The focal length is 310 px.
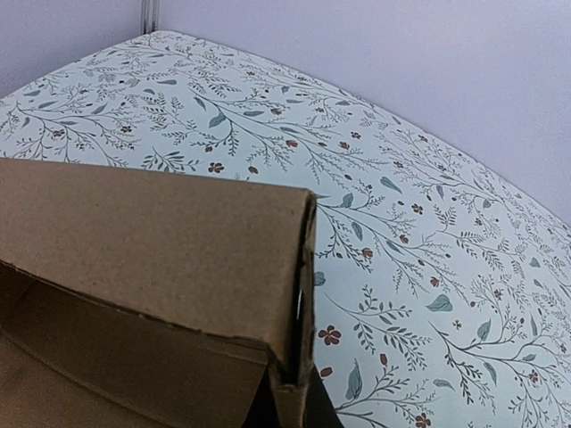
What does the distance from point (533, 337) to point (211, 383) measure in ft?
1.150

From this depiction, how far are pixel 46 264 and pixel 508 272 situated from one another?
426 mm

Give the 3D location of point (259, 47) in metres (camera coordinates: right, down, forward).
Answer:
(-0.054, -0.324, 0.539)

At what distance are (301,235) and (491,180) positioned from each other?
1.727ft

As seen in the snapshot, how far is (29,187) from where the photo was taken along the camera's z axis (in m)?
0.077

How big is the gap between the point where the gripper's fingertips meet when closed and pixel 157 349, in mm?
79

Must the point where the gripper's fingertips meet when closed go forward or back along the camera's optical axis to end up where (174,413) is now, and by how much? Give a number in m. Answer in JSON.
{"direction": "forward", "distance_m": 0.018}

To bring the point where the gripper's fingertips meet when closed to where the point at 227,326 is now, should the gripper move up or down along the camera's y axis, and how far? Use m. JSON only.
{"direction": "up", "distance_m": 0.034}

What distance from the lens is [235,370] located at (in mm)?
129

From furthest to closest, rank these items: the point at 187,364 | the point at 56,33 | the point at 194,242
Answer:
the point at 56,33 > the point at 187,364 > the point at 194,242

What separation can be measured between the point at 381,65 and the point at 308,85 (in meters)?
0.134

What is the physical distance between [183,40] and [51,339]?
603mm

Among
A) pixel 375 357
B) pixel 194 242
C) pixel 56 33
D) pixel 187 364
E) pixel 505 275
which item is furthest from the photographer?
pixel 56 33

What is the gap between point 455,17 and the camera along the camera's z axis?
1.178 feet

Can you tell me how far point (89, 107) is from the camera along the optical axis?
0.333m

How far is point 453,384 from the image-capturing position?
20.4 centimetres

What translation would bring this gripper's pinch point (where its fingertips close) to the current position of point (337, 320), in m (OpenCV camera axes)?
(0.039, 0.032, 0.133)

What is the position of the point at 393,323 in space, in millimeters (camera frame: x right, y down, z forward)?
(90, 94, 235)

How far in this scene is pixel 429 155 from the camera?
1.438ft

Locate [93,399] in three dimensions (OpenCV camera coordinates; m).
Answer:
(-0.095, 0.092, 0.108)

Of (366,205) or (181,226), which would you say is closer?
(181,226)

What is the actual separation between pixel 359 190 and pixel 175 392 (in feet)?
0.915

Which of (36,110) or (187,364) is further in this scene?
(36,110)

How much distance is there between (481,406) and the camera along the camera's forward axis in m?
0.191

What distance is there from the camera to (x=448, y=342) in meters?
0.230

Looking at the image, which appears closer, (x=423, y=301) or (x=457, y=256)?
(x=423, y=301)

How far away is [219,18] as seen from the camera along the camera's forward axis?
0.525m
